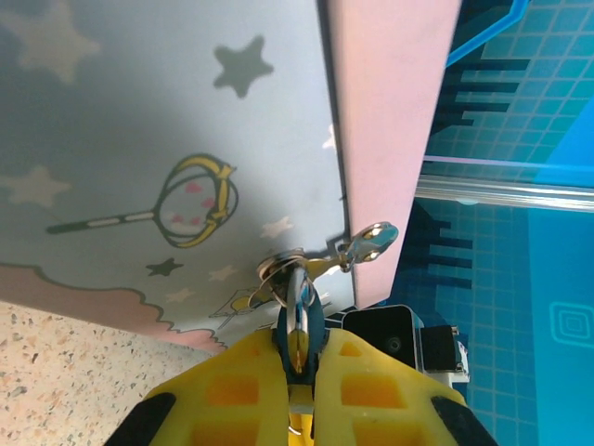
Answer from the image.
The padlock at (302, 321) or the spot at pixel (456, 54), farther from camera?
the spot at pixel (456, 54)
